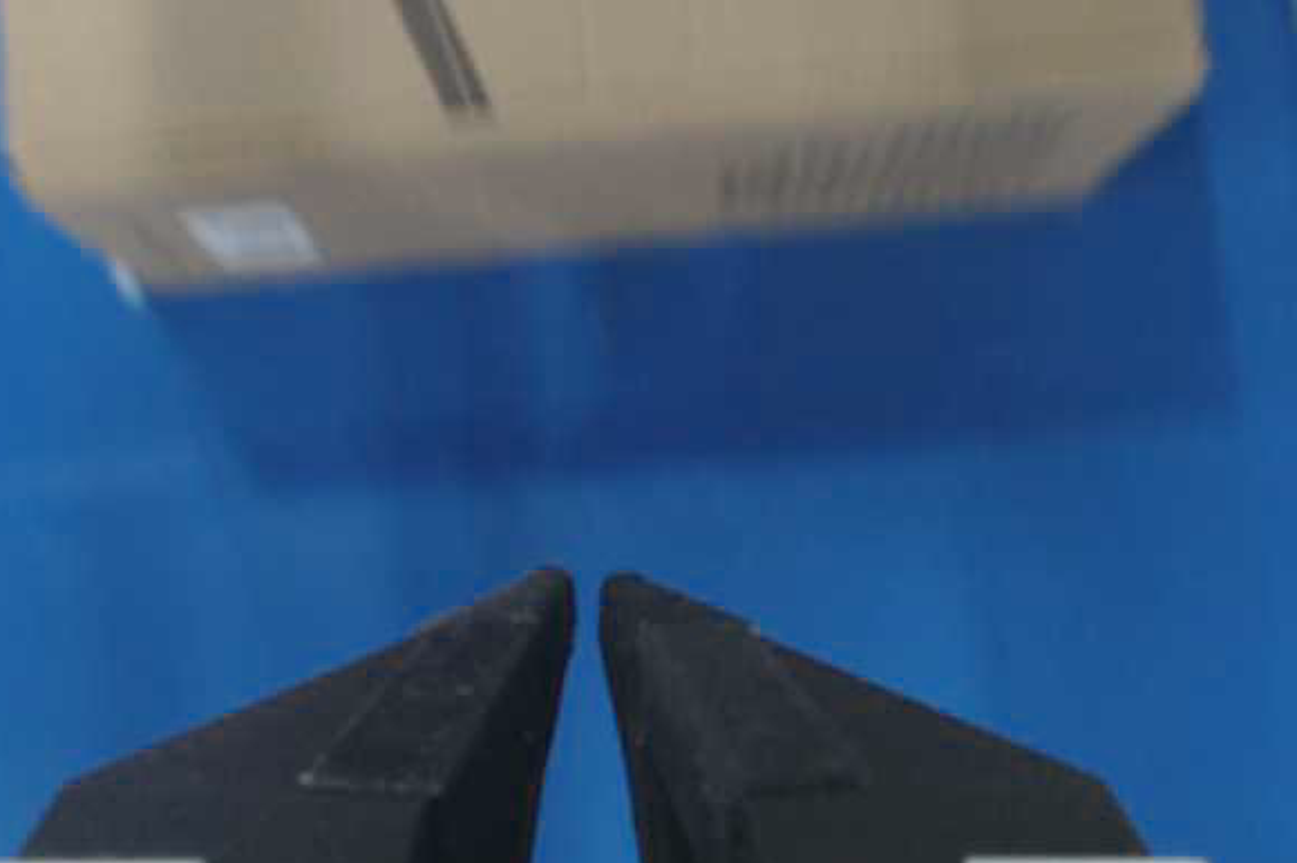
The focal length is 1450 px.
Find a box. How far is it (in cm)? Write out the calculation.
Position in the image: (582, 121)
Opposite edges: (7, 143), (1141, 143)
Size in pixels = 1141 - 7 = 1134 px
Actual size ~ 20.6 cm
Distance from the camera = focal length * actual size / size in pixels = 1450 * 20.6 / 1134 = 26.3 cm
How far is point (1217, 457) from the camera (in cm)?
30.3
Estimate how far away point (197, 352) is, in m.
0.31
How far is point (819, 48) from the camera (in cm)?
24.8
